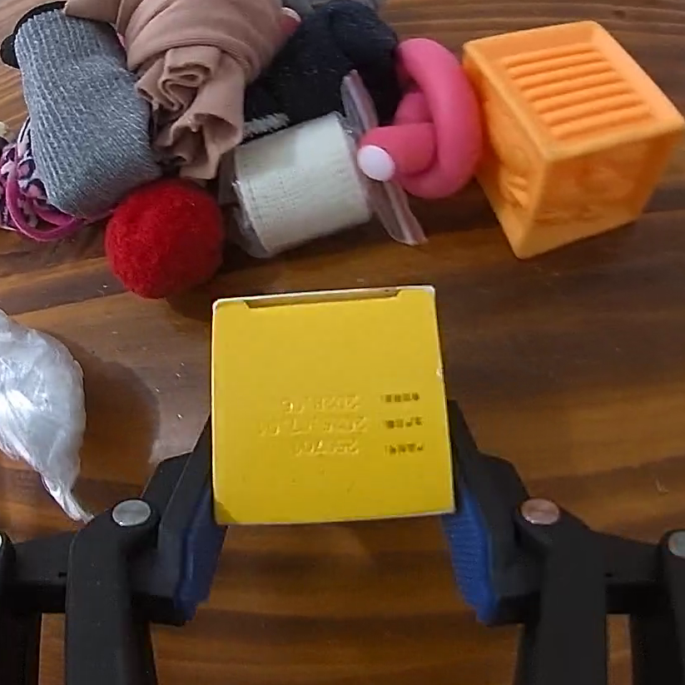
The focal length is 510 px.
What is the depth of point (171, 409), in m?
0.163
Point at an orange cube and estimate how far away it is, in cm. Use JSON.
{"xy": [573, 133], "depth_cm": 12.4}
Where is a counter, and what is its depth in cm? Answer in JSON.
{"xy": [636, 366], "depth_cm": 14.2}
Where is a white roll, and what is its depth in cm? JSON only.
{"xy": [299, 191], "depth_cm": 15.4}
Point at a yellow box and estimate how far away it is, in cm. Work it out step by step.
Position in the image: (332, 408)
Endpoints: (212, 414), (447, 399)
Apparent size = √((447 - 212)² + (414 - 399)²) = 235 px
Actual size ≈ 4.3 cm
Distance = focal length × actual size / apparent size = 510 × 4.3 / 235 = 9.3 cm
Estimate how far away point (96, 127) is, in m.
0.147
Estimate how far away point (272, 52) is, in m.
0.164
